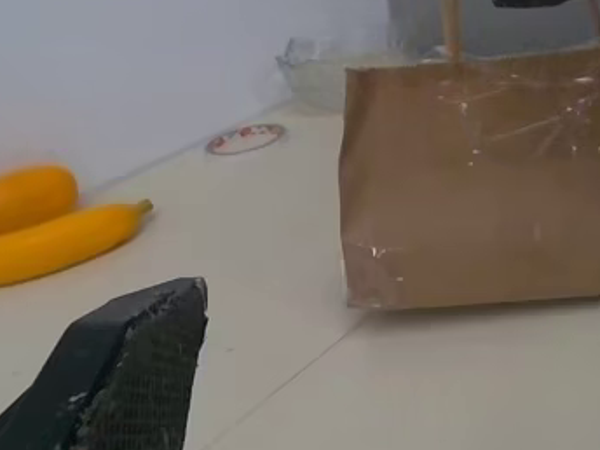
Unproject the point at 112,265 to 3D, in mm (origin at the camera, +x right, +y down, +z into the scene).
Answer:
(-147, 33, 562)

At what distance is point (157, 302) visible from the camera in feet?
0.285

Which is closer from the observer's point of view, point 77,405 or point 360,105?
point 77,405

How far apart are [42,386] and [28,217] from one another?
0.614 metres

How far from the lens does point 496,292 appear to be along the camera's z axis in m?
0.347

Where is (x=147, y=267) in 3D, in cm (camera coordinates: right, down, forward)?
(-11.7, 3.3, 54.5)

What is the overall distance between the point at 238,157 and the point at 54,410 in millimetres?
682

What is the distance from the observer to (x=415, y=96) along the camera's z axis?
351 mm

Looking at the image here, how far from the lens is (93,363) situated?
7.3cm

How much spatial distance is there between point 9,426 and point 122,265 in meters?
0.505

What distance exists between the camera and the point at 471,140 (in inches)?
13.53

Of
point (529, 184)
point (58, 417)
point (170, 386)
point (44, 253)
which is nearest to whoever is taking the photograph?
point (58, 417)

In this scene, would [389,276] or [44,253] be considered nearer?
[389,276]

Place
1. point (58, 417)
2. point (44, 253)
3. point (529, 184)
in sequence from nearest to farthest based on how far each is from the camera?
point (58, 417) < point (529, 184) < point (44, 253)

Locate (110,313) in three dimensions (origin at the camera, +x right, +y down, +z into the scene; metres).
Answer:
(-0.022, 0.010, 0.083)

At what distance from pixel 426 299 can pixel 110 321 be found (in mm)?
291

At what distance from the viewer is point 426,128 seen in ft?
1.150

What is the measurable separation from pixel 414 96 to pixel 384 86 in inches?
0.65

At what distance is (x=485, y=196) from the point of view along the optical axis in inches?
13.53

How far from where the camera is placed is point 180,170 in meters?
0.752

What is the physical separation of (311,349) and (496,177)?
0.438 ft

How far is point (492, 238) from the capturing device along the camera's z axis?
0.345m

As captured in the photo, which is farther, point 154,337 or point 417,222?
point 417,222
